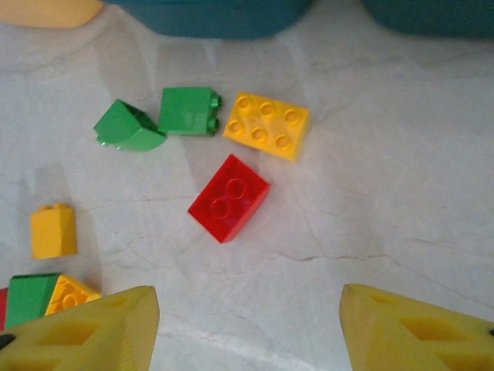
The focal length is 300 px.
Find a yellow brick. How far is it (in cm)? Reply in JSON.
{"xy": [270, 125], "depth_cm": 18.6}
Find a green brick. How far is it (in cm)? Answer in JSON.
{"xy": [189, 108], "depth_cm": 20.9}
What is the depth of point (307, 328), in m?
0.190
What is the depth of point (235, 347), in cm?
20.3
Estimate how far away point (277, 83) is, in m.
0.208
